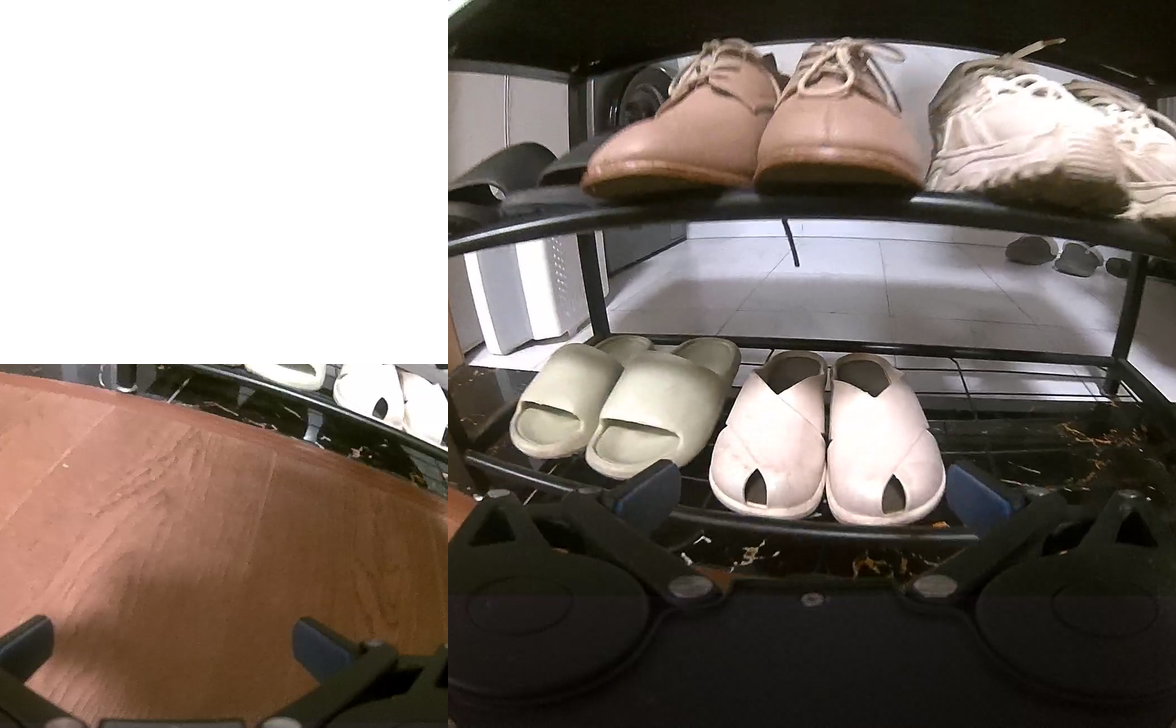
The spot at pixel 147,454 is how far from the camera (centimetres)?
35.3 centimeters.
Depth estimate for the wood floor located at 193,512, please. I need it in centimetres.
31.3 centimeters.
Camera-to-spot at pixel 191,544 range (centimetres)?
29.0 centimeters.
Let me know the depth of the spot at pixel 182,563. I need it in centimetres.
27.7 centimeters.
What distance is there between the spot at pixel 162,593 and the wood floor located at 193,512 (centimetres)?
8.5 centimeters.
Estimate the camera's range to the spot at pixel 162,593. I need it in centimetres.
25.6 centimeters.
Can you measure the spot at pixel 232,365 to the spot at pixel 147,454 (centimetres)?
19.2 centimeters.
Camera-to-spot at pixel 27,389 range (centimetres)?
40.5 centimeters.
